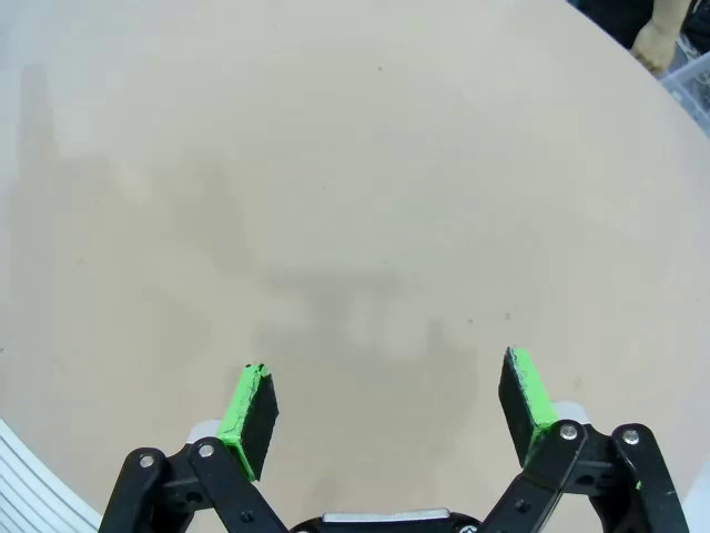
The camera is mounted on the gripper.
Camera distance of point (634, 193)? about 29.0 cm
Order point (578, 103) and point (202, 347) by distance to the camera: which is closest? point (202, 347)
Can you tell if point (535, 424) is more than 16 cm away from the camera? no
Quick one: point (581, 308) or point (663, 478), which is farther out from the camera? point (581, 308)
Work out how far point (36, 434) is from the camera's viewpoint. about 22.0 cm
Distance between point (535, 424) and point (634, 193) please about 30.0 cm
